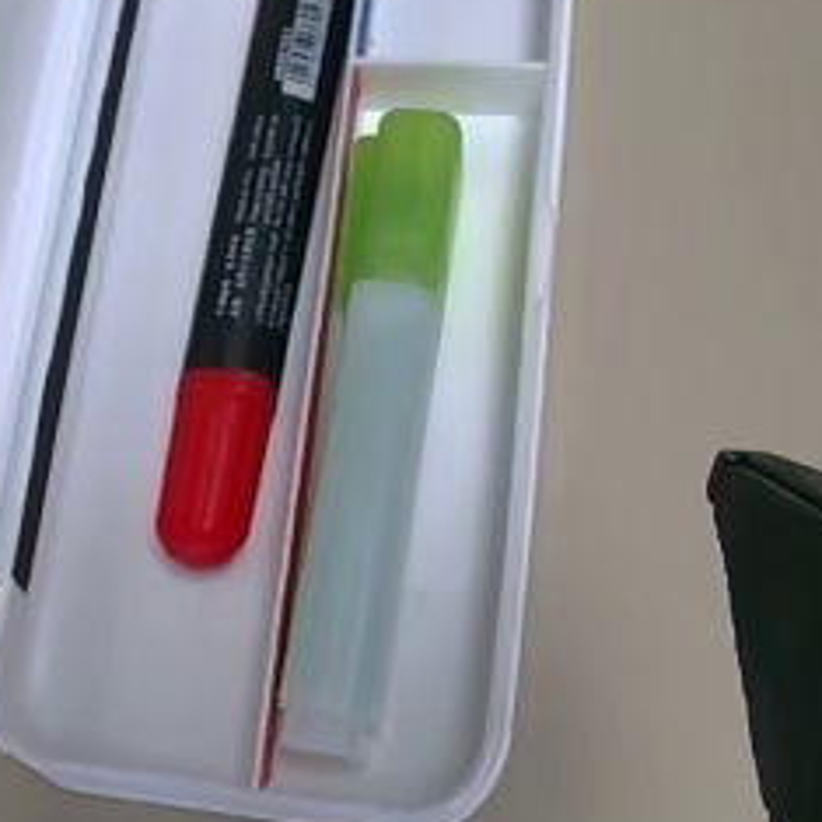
estimated depth of the marker at (x=253, y=250) - 0.25 m.
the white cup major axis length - Not visible.
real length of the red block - Not in the image.
